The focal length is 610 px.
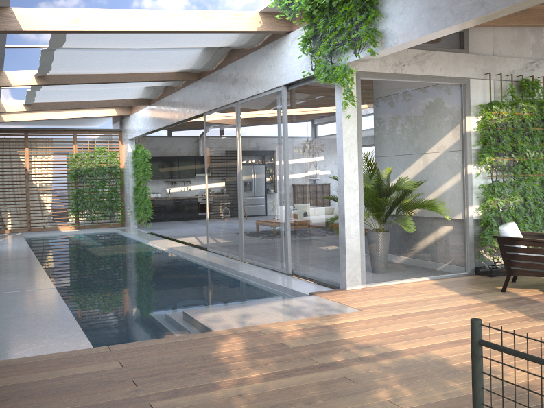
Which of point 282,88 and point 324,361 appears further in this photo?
point 282,88

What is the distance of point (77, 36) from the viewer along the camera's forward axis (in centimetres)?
807

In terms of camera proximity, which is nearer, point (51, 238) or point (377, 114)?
point (377, 114)

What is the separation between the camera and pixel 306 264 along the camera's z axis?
27.9 ft

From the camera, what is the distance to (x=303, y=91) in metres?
8.35

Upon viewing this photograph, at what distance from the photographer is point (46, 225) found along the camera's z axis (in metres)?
18.7

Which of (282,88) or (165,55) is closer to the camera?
(282,88)

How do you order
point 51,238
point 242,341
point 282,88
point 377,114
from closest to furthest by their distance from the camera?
point 242,341 → point 377,114 → point 282,88 → point 51,238

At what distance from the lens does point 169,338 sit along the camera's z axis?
210 inches

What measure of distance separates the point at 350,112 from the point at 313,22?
1282 mm

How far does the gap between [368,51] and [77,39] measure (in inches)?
161

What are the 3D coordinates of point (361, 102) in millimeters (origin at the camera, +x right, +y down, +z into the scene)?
(1099, -1252, 7449)

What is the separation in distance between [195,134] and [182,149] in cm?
79

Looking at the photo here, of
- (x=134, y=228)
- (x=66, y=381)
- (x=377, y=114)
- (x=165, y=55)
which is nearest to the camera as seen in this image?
(x=66, y=381)

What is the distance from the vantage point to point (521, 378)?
4.03 meters

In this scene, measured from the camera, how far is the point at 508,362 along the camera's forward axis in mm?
4380

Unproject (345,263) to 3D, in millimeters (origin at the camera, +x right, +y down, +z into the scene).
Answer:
(887, 719, 7365)

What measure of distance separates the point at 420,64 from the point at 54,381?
574cm

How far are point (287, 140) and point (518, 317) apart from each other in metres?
4.19

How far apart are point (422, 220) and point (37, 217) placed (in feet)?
47.7

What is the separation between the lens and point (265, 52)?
9.20 meters

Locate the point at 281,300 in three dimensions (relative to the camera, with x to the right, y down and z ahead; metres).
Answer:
(0.11, 1.08, 6.86)

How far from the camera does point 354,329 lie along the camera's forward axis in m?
5.45
